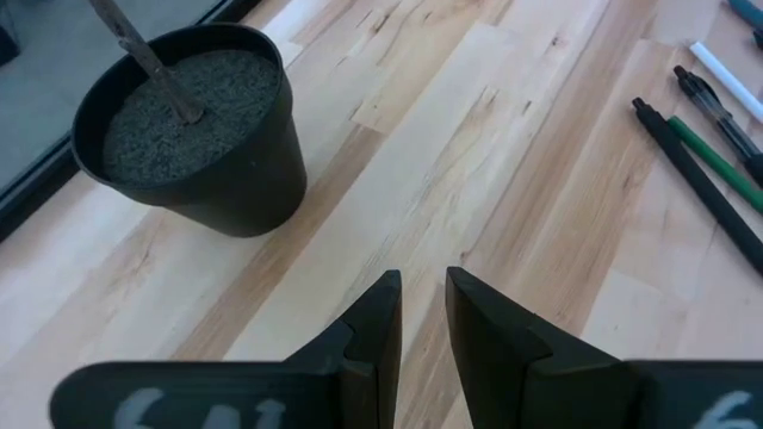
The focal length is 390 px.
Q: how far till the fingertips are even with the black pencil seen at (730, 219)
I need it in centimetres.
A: Still 12 cm.
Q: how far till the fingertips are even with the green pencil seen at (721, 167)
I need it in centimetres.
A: Still 15 cm.
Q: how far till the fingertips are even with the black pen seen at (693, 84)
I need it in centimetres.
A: Still 20 cm.
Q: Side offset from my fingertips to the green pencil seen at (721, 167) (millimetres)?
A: It's 207 mm to the right.
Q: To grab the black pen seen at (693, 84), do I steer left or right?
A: I'm going with right.
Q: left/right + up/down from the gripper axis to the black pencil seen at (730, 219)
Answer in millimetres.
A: In the gripper's own frame, pointing the fingers straight at the black pencil seen at (730, 219) calls for a shift of 197 mm to the right and 24 mm down.
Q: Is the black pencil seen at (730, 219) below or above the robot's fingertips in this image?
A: The black pencil seen at (730, 219) appears above the robot's fingertips in the image.
